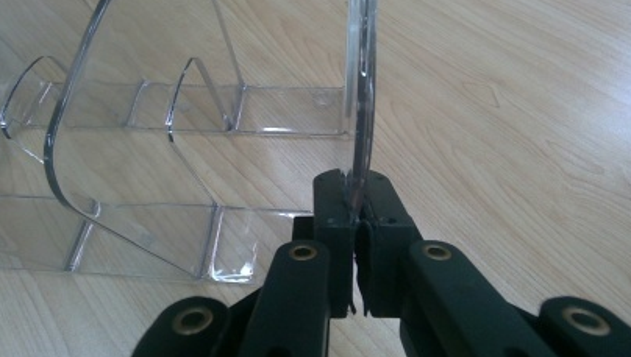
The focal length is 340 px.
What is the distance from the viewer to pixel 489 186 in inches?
8.25

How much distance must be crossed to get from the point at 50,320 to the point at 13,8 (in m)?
0.30

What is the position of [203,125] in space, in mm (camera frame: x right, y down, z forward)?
(-79, -38, 242)

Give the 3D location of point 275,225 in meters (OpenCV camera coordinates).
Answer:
(-0.024, 0.028, 0.205)

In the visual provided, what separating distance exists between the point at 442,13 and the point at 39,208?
33.2cm

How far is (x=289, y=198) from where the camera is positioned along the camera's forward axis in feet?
0.70

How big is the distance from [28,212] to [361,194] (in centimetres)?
23.6

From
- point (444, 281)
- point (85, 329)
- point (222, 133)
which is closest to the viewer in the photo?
point (444, 281)

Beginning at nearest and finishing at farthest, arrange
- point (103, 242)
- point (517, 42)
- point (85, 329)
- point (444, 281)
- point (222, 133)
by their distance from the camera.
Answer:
point (444, 281) < point (85, 329) < point (103, 242) < point (222, 133) < point (517, 42)

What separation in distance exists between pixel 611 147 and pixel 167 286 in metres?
0.29

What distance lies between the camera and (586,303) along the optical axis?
0.06 meters

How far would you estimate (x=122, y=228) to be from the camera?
20.9 centimetres

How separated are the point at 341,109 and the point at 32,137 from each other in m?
0.22

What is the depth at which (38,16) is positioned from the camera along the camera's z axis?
30.7 cm

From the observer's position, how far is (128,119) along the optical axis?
24.8cm

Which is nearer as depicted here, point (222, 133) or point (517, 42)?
point (222, 133)

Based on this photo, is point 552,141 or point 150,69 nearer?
point 552,141

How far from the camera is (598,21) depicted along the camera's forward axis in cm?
26.8

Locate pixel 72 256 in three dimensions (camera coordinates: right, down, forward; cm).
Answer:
(-14.5, 4.7, 20.3)

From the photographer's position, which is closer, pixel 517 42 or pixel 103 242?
pixel 103 242

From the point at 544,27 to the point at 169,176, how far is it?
12.13 inches

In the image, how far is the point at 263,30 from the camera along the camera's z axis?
283 millimetres

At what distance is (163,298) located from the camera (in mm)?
189
